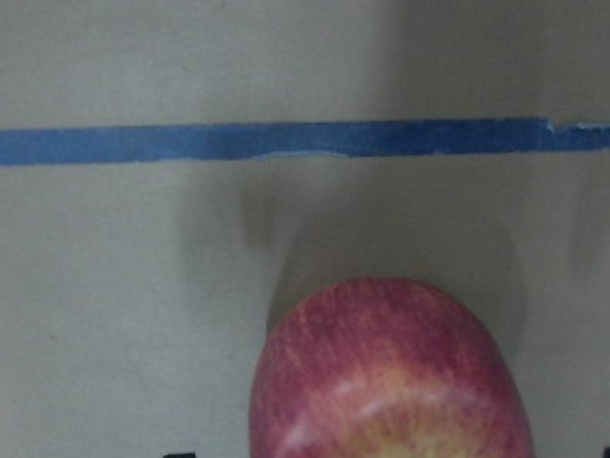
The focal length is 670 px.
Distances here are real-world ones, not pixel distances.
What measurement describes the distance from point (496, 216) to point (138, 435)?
13.8 cm

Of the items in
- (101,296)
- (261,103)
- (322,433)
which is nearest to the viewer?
(322,433)

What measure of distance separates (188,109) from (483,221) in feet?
0.302

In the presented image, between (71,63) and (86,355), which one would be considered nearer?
(71,63)

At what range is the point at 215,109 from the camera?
186 mm

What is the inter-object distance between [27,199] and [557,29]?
0.512 ft

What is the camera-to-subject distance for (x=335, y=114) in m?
0.186

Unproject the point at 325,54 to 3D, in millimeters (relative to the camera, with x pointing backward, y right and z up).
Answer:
(-180, 6, 47)

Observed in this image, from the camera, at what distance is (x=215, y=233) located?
20.0 cm

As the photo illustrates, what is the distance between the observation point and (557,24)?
176 mm

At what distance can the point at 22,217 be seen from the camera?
0.199 meters

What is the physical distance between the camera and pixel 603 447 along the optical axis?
22.8 centimetres

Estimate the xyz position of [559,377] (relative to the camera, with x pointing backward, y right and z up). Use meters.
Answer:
(-0.218, 0.085, -0.050)

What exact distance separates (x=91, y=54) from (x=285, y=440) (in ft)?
0.369

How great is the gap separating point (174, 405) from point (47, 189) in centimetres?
8.1

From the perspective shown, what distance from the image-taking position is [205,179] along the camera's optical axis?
0.636ft

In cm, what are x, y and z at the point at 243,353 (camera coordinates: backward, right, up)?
(-21.6, -2.0, -4.0)

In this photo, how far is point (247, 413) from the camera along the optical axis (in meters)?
0.224

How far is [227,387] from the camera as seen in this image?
0.723 feet

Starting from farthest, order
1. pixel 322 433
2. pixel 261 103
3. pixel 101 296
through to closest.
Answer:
pixel 101 296
pixel 261 103
pixel 322 433

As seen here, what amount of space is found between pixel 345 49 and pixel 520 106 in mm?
52
